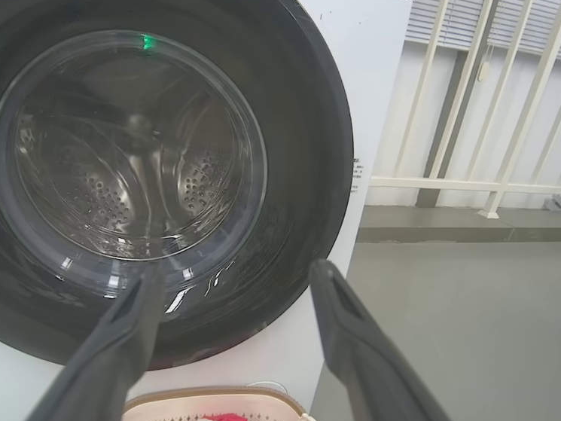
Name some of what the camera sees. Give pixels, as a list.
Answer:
- drum [129, 168]

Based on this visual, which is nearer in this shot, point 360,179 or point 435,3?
point 360,179

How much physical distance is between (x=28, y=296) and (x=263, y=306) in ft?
0.945

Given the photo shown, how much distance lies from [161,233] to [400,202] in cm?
139.1

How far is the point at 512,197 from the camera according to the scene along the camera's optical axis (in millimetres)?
1791

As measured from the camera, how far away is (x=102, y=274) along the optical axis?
444mm

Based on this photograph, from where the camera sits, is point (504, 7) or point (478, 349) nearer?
point (478, 349)

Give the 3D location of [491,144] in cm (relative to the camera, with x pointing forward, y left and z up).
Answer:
(165.6, -88.4, 27.6)

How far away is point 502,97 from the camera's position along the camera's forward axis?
5.214 feet

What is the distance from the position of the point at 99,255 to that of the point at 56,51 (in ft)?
0.779

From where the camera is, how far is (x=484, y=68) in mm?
1541

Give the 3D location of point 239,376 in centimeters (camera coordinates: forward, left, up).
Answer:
(53.0, 6.0, -25.0)

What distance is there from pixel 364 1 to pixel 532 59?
60.38 inches

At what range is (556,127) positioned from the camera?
65.81 inches

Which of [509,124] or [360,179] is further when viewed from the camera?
[509,124]

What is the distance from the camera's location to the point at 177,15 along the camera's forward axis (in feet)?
1.149

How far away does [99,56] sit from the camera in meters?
0.364

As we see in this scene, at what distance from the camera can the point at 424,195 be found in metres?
1.702
